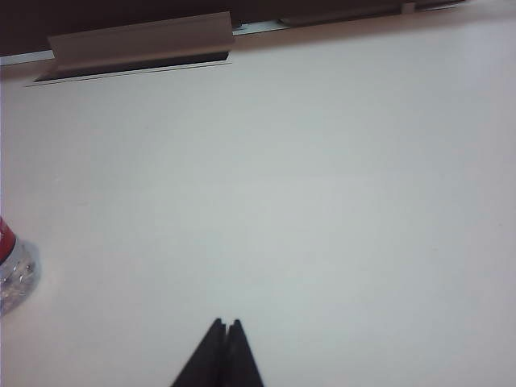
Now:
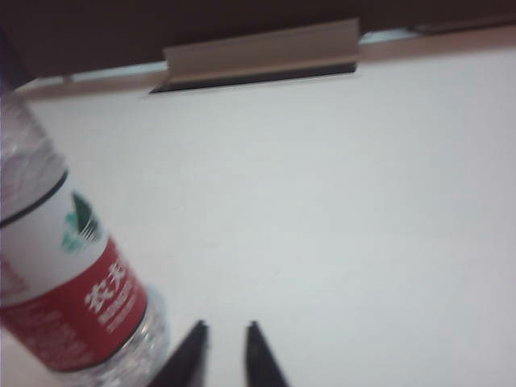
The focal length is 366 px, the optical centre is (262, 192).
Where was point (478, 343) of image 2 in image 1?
[264, 242]
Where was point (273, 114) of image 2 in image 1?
[151, 97]
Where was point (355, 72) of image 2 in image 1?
[227, 59]
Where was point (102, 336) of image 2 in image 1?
out of view
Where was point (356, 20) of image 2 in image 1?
[227, 13]
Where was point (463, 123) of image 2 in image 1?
[297, 99]
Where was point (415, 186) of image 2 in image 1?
[251, 147]
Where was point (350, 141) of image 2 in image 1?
[211, 117]
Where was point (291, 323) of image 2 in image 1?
[140, 250]
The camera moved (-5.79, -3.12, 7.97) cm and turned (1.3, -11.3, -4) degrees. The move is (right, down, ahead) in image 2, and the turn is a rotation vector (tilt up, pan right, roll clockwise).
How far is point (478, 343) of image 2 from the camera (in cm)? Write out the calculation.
Same point in image 1: (264, 242)
Lens distortion: small
Without the rotation = (264, 242) rotated by (-1.3, 11.3, 4) degrees = (333, 254)
Disparity in x = 333 - 478 = -145 px
Pixels from centre = 333 - 262 = 71 px
Depth = (focal length * move right - pixels from centre * move ahead) / disparity = (366 * (-5.79) - 71 * 7.97) / (-145) = (-2119.14 - 565.87) / (-145) = -2685.01 / (-145) = 18.5 cm
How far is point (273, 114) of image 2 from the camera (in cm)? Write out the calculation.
Same point in image 1: (151, 97)
Lens distortion: small
Without the rotation = (151, 97) rotated by (-1.3, 11.3, 4) degrees = (233, 104)
Disparity in x = 233 - 273 = -40 px
Pixels from centre = 233 - 262 = -29 px
Depth = (focal length * move right - pixels from centre * move ahead) / disparity = (366 * (-5.79) - (-29) * 7.97) / (-40) = (-2119.14 - (-231.13)) / (-40) = -1888.01 / (-40) = 47.2 cm
